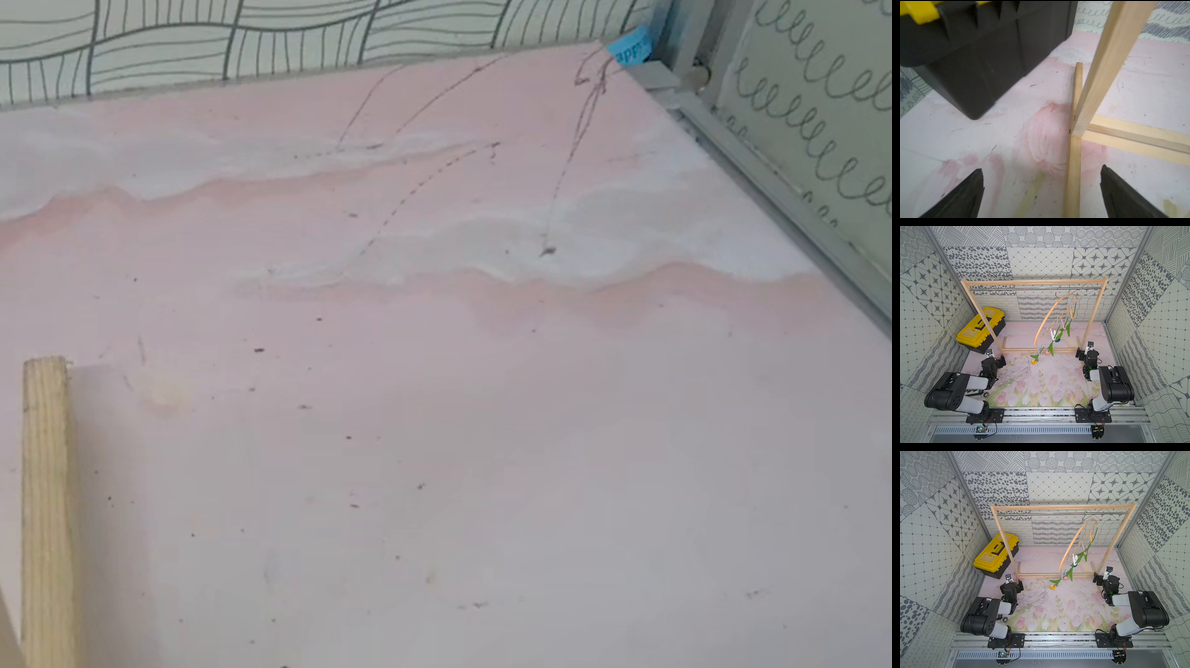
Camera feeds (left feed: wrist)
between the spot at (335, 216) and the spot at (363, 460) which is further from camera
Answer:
The spot at (335, 216).
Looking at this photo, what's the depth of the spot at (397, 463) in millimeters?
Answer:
244 millimeters.
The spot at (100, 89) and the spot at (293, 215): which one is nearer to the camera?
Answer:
The spot at (293, 215).
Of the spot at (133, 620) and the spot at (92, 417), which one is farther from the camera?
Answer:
The spot at (92, 417).
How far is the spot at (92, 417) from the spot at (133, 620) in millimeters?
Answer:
69 millimeters.
